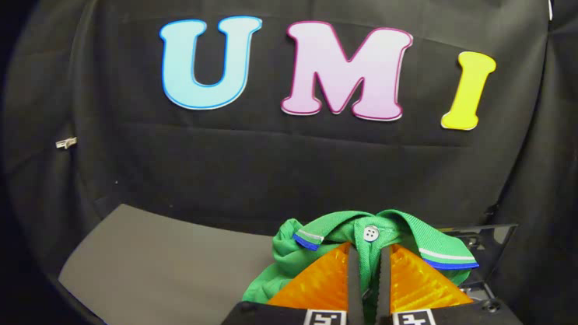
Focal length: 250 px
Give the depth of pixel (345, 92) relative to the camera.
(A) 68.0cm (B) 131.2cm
A
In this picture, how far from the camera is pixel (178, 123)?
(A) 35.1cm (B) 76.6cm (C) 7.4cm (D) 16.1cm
B
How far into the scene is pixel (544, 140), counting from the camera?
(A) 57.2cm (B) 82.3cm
A
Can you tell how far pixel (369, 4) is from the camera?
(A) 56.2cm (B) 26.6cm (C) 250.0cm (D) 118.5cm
A
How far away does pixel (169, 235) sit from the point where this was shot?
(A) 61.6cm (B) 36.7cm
A
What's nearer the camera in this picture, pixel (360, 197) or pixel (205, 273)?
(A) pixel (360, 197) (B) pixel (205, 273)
B
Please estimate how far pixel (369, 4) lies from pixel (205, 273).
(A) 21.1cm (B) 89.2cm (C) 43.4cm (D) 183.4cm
B
